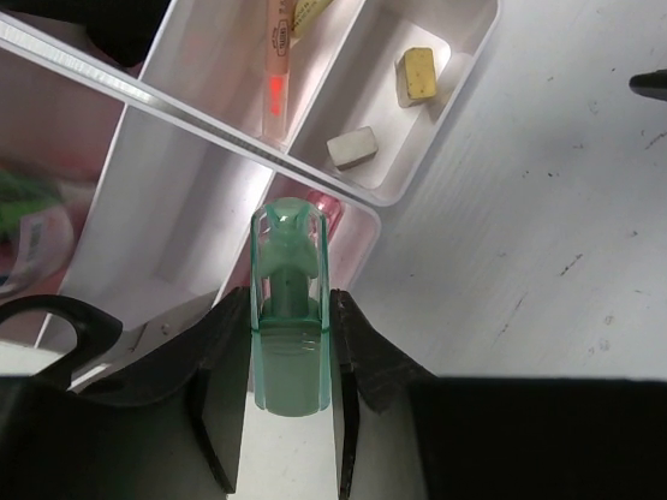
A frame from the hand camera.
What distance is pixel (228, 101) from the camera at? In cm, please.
24.7
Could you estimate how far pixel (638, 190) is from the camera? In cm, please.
26.4
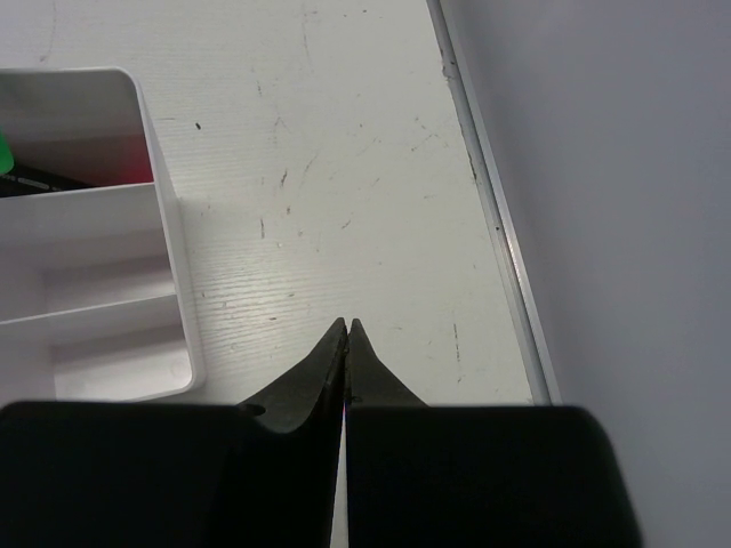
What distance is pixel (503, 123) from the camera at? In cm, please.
42.9
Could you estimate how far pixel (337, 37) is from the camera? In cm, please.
39.1
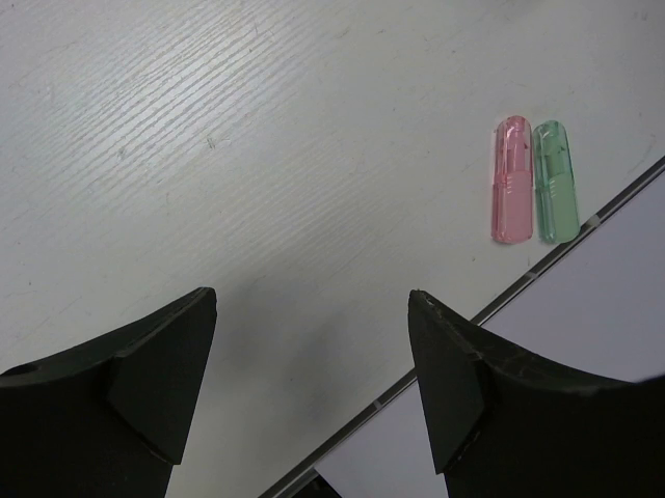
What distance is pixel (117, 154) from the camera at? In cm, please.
22.5
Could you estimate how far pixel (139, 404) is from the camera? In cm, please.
9.2
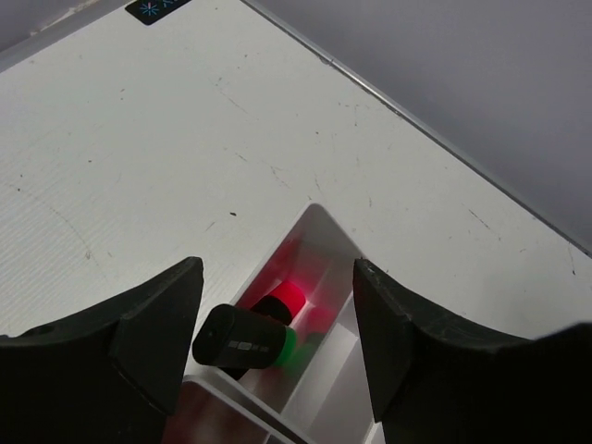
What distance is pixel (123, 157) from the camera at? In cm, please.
31.6
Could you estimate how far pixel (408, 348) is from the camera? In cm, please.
7.9
